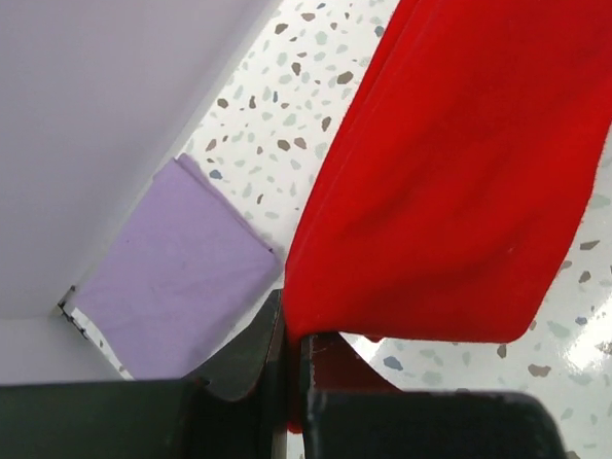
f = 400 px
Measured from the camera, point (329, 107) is 50.1 centimetres away.
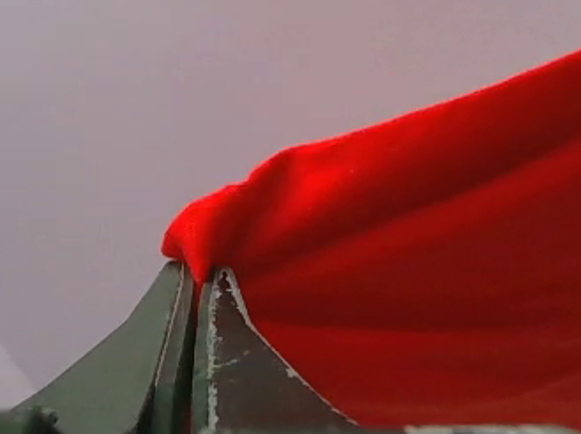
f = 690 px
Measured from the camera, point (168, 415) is 7.8 centimetres away.
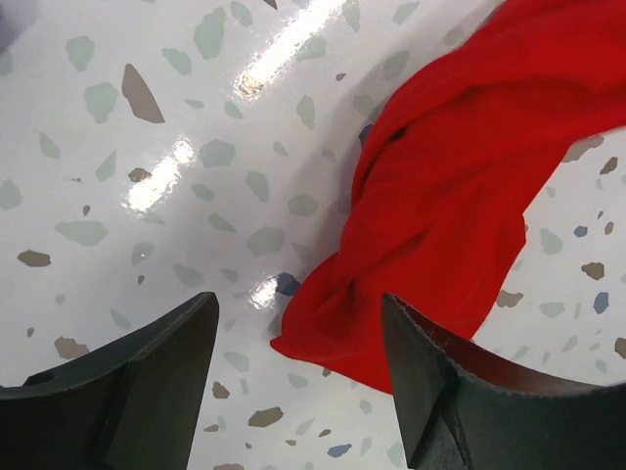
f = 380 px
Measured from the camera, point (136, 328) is 20.0 centimetres away.
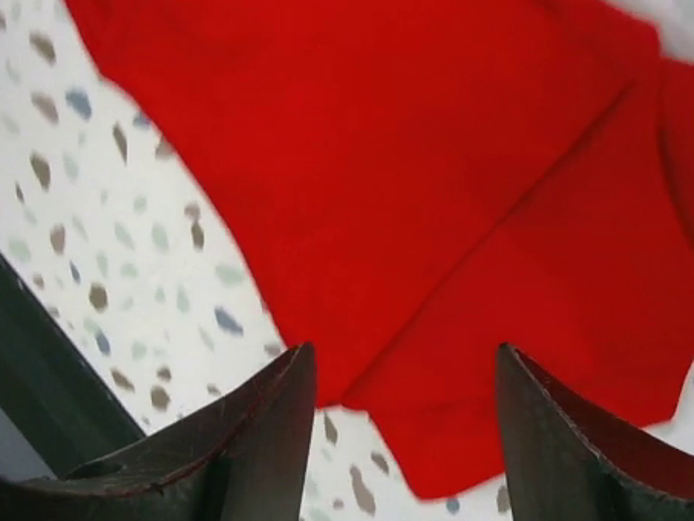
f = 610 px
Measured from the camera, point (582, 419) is 9.1 centimetres away.
